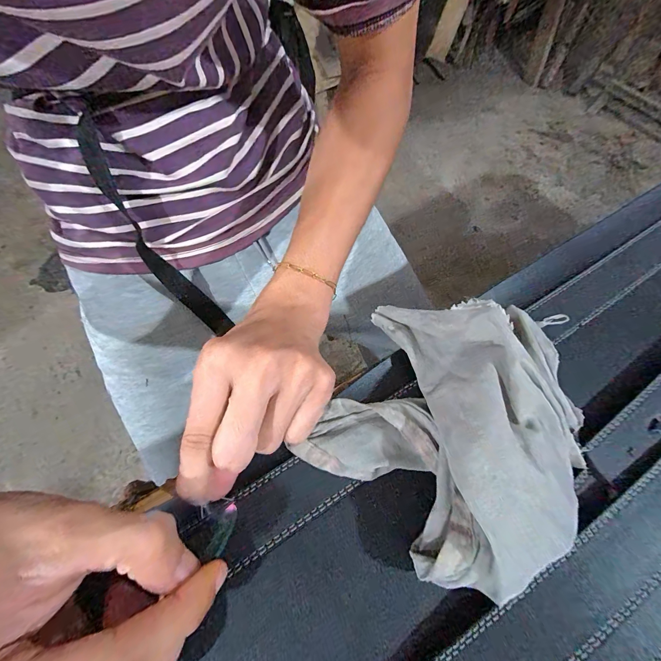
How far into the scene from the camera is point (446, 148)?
5.397 feet

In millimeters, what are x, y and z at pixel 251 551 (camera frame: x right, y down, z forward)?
(-39, 110, 158)

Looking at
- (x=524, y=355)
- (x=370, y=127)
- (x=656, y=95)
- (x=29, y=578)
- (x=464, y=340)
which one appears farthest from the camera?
(x=656, y=95)

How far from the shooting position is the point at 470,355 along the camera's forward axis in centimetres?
18.3

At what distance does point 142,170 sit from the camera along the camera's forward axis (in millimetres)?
298

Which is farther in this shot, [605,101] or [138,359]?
[605,101]

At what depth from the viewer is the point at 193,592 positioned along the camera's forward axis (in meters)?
0.12

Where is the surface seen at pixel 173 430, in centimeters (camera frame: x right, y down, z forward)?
(-18.2, 11.6, 36.7)

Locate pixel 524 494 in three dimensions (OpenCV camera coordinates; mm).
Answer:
(83, 70, 136)

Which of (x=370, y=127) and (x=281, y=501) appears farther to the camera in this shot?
(x=370, y=127)

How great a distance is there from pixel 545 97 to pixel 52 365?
284.2 centimetres

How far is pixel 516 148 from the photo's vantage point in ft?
5.58

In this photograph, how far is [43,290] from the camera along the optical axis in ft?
3.73

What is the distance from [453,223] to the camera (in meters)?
1.46

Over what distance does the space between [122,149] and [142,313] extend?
0.16m

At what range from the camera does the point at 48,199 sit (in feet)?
0.98

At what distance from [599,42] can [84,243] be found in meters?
2.82

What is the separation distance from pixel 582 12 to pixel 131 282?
2.77 metres

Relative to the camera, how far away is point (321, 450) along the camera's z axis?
0.577 feet

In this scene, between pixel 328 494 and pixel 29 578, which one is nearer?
pixel 29 578

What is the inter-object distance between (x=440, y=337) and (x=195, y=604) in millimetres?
177

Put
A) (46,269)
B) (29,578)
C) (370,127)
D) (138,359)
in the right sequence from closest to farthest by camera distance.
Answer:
(29,578), (370,127), (138,359), (46,269)

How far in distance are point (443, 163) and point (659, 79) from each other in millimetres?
1453
